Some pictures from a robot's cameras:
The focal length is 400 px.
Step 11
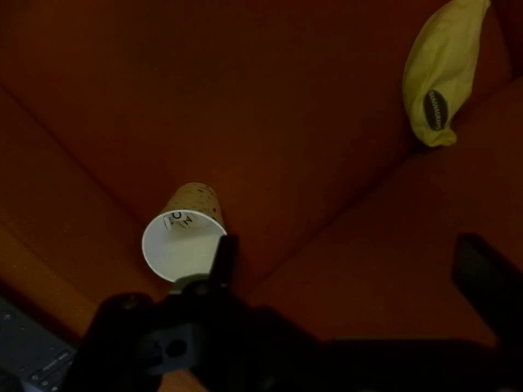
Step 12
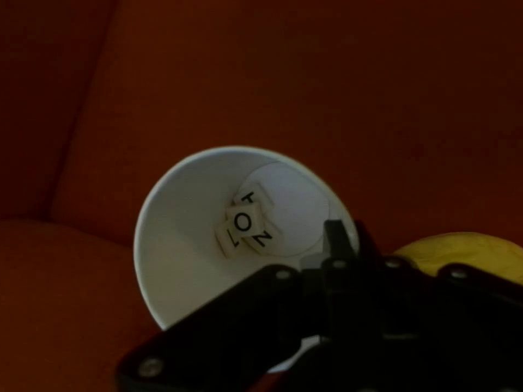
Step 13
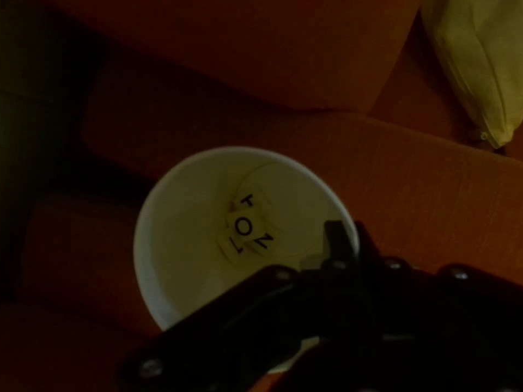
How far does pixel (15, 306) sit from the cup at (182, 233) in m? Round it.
0.18
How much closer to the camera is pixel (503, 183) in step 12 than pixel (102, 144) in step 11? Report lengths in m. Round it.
0.07
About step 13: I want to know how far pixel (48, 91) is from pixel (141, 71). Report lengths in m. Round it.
0.10
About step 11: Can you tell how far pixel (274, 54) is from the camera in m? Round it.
0.47
